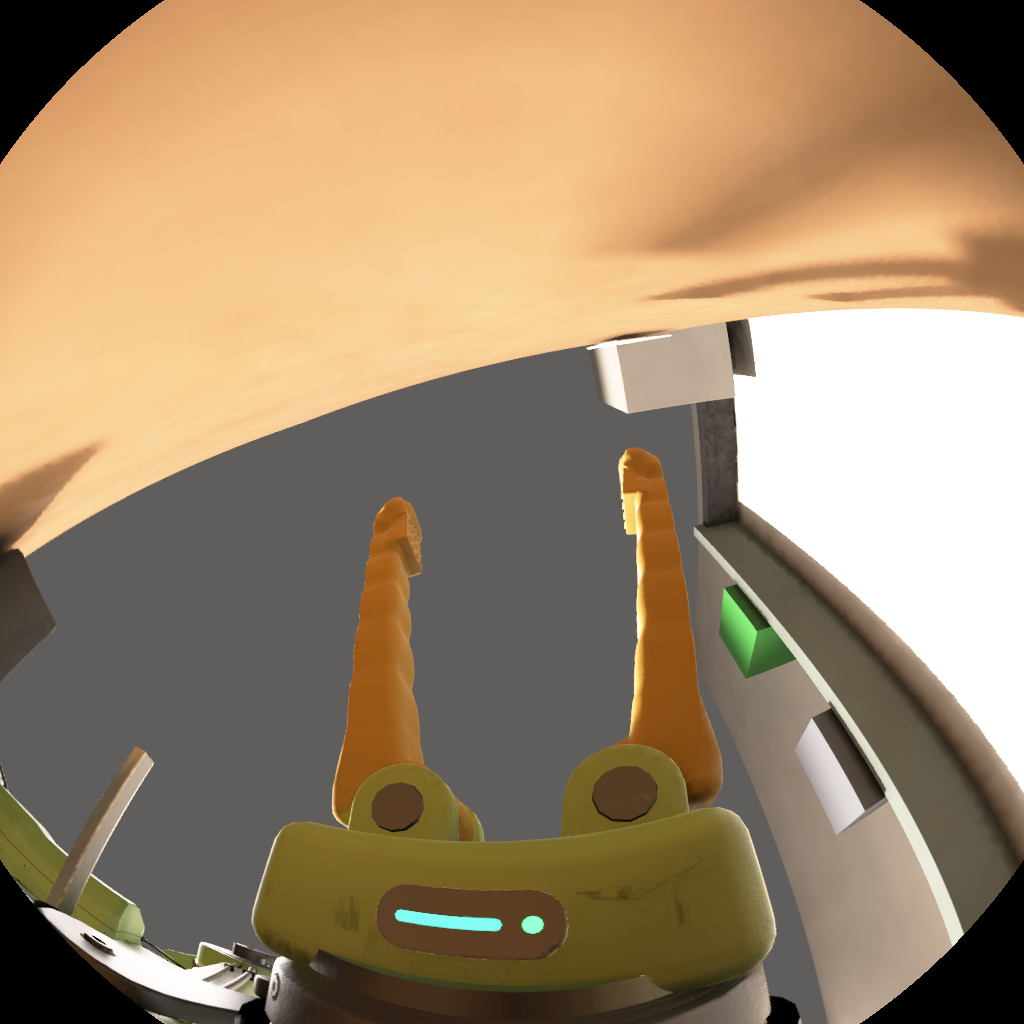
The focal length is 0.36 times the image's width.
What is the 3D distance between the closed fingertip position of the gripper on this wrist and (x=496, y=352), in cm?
30.4

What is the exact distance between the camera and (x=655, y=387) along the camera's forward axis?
0.927 meters

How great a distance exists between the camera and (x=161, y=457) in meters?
0.180

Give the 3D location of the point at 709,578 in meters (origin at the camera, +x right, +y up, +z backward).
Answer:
(0.965, -0.325, -1.630)

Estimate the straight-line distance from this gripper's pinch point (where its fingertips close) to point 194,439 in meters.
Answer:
0.220

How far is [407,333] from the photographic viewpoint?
129 millimetres

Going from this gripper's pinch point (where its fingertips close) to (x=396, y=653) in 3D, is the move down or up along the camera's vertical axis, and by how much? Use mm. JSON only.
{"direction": "down", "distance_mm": 43}

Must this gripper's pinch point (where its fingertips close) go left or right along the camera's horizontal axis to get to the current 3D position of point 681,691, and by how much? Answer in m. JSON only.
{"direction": "right", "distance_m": 0.028}

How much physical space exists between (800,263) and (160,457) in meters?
0.355

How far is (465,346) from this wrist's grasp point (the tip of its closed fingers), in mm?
138

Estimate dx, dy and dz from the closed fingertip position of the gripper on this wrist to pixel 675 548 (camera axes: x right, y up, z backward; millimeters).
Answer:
(42, -17, 79)

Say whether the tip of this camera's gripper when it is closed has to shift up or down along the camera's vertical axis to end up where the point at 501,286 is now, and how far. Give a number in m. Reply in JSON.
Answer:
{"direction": "up", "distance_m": 0.055}

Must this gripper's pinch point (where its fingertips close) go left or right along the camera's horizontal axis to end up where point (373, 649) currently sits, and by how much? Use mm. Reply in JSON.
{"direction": "left", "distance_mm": 37}

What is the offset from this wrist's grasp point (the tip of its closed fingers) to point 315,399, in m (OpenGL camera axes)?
(-0.183, 0.096, -0.127)

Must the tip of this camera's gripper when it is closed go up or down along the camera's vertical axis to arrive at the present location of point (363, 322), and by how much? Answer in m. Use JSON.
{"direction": "up", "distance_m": 0.045}

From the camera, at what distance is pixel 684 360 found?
0.894m

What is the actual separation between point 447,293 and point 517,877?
112 mm

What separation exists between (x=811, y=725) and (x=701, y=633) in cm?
138.3

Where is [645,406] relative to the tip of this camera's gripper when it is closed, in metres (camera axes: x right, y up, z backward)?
(0.363, 0.281, -0.775)

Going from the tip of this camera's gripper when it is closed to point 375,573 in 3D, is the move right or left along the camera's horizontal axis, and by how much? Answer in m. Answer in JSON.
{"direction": "left", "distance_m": 0.049}
